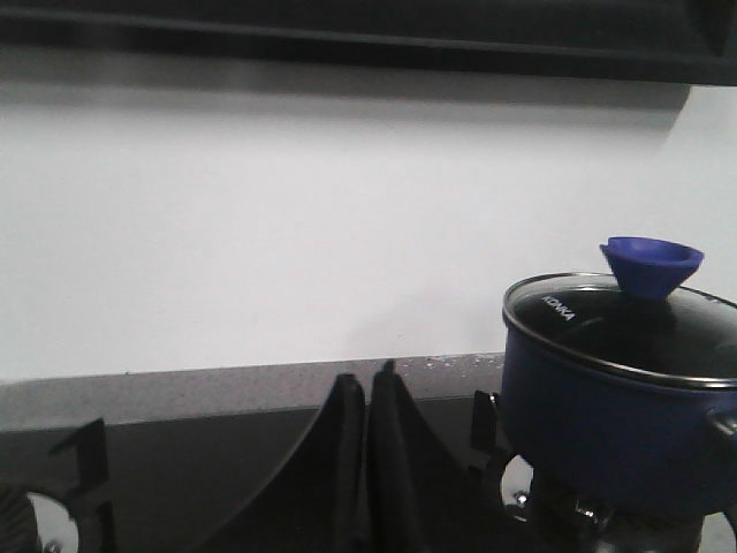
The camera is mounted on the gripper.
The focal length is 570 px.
In a straight line, how far is the pot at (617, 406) from the fingertips? Use cm. Answer: 23.1 cm
You're trying to reach the blue knob. Move left or right? Answer: Right
Measured only along the gripper's pointing direction, how far away from the fingertips is the blue knob? Use cm. Answer: 20.7 cm
